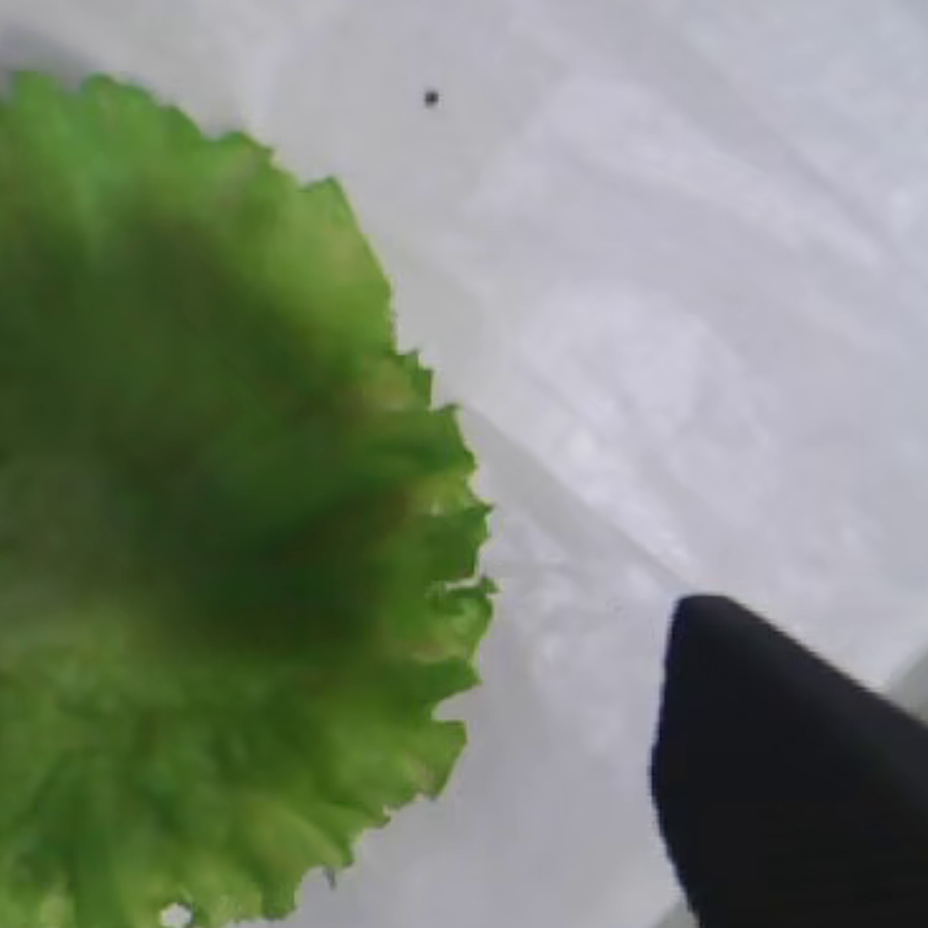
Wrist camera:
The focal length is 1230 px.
For the next grasp on the lettuce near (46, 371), shift left or shift right?
Left.

If the hand keeps moving straight where it points, how far until the fingertips are level with the lettuce?
43 mm.

